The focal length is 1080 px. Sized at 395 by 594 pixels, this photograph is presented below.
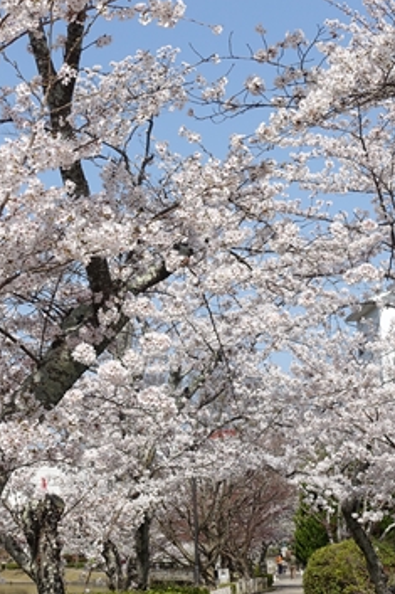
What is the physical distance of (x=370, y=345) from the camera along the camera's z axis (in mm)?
17086

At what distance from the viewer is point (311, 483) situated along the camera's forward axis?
24.3m

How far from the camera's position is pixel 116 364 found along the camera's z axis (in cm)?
899

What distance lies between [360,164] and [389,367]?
389 centimetres

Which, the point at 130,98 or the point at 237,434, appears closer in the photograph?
the point at 130,98

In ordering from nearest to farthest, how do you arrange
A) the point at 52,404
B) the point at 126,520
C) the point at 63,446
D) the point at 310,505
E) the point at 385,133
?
the point at 52,404 < the point at 63,446 < the point at 385,133 < the point at 126,520 < the point at 310,505

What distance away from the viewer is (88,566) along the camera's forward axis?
2706 centimetres

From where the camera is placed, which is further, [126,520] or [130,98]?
[126,520]

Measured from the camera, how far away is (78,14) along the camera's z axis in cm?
717

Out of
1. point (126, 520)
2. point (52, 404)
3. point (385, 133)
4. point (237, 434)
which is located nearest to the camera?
point (52, 404)

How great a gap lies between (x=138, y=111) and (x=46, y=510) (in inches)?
232

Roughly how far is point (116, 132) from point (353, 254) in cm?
603

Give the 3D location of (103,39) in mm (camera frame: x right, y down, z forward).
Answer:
(-684, -1867, 7923)

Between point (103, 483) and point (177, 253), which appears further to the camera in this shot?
point (103, 483)

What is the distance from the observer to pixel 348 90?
7.69 m

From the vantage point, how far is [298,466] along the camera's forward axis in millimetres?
26038

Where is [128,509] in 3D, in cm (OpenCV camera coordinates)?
(-113, 346, 1750)

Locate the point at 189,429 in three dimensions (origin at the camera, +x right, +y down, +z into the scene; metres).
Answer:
(-0.16, 2.54, 20.51)

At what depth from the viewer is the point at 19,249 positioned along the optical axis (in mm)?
6415

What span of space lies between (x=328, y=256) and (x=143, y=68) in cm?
341

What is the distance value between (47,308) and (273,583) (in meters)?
52.6

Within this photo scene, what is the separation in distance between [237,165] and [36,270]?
2351 millimetres

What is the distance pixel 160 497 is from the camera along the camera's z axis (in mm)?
18679
